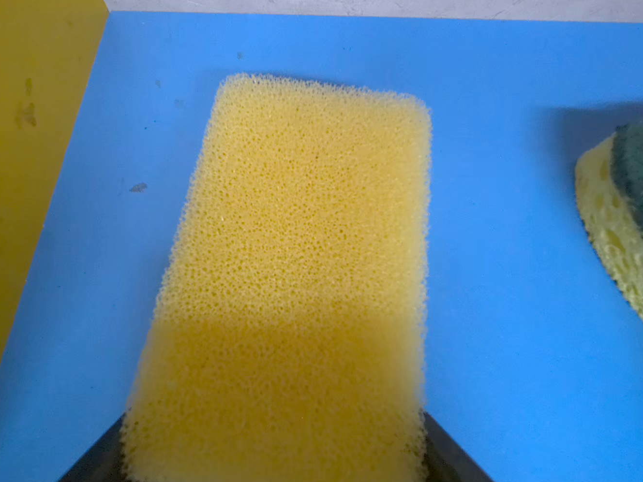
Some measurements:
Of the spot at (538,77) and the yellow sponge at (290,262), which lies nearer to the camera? the yellow sponge at (290,262)
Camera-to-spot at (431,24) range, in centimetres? 15.9 cm
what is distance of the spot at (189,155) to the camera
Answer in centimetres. 12.3 cm
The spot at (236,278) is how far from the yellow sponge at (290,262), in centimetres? 1.6 cm
